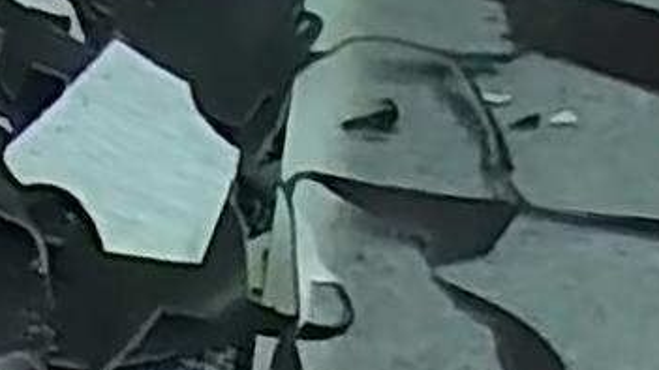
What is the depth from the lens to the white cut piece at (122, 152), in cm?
58.2
